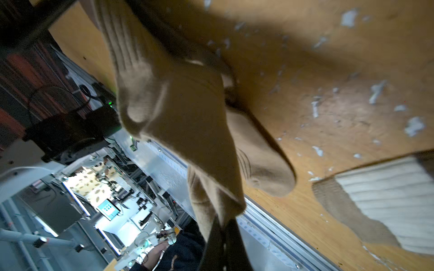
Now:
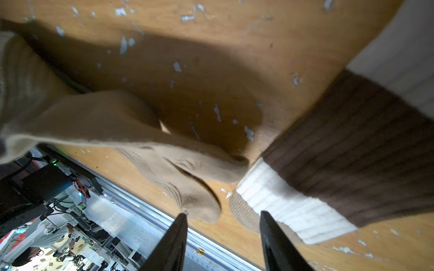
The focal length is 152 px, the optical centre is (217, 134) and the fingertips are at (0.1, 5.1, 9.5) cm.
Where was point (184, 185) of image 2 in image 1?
[261, 157]
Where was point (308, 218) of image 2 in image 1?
[431, 231]
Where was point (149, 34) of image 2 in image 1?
out of view
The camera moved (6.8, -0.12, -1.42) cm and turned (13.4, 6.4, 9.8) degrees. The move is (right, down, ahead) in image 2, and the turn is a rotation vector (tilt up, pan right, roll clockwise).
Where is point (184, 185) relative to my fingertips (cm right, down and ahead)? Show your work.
Same point in image 1: (261, 157)
Lens distortion: small
Corrected for the turn = (261, 157) rotated by (-13.4, -6.4, -9.8) degrees = (252, 187)
Disparity in x = 252 - 184 = 68 px
Pixels from centre = 252 - 217 = 35 px
Depth = (focal length × move right - pixels from centre × move ahead) / disparity = (152 × 6.8 - 35 × (-1.42)) / 68 = (1033.6 - (-49.7)) / 68 = 1083.3 / 68 = 15.9 cm
Right of the camera ≈ -3.4 cm
Down from the camera ≈ 4.9 cm
Offset = (right, down, depth) - fingertips = (-3.4, 4.9, 15.9) - (0.1, 5.1, 9.5) = (-3.5, -0.2, 6.4) cm
Between the fingers? no
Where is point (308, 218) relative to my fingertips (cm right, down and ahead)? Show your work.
Same point in image 1: (431, 231)
Lens distortion: small
Corrected for the turn = (431, 231) rotated by (-13.4, -6.4, -9.8) degrees = (429, 229)
Disparity in x = 429 - 308 = 121 px
Pixels from centre = 429 - 217 = 212 px
Depth = (focal length × move right - pixels from centre × move ahead) / disparity = (152 × 6.8 - 212 × (-1.42)) / 121 = (1033.6 - (-301.04)) / 121 = 1334.64 / 121 = 11.0 cm
Right of the camera ≈ 6.6 cm
Down from the camera ≈ 5.7 cm
Offset = (right, down, depth) - fingertips = (6.6, 5.7, 11.0) - (0.1, 5.1, 9.5) = (6.5, 0.6, 1.5) cm
Between the fingers? no
